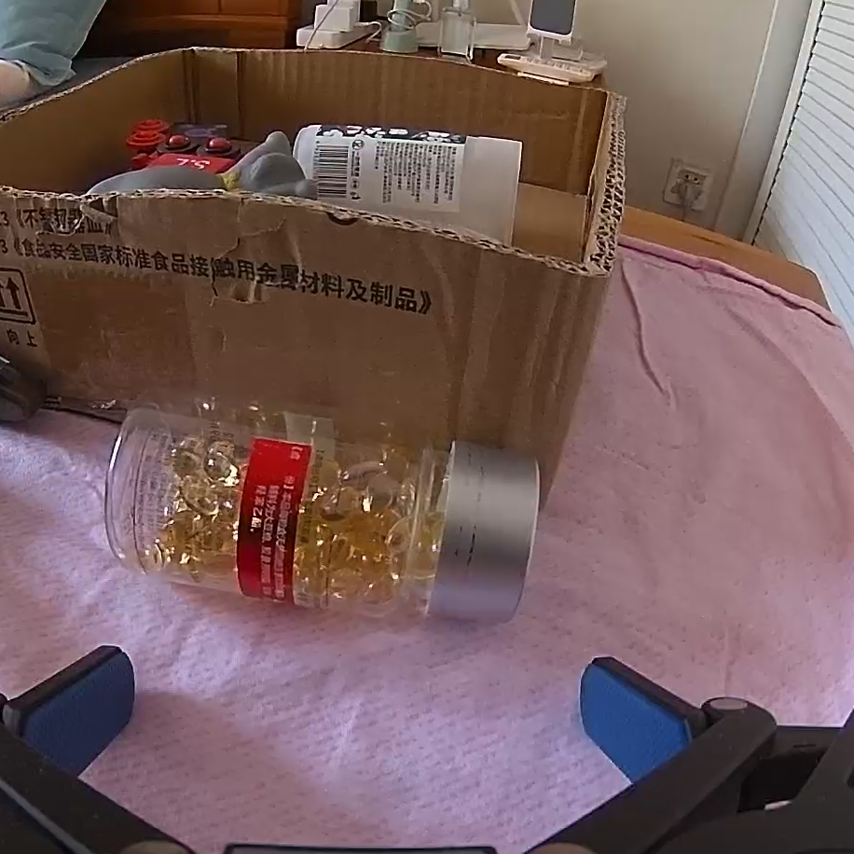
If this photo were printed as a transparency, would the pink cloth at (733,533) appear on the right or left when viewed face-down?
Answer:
left
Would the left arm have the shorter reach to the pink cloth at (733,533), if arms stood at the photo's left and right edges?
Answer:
no
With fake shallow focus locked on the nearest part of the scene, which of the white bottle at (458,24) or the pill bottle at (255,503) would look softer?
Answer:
the white bottle
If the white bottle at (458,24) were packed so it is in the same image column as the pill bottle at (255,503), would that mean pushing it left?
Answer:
yes
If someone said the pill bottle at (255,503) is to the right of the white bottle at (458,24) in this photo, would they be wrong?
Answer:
yes
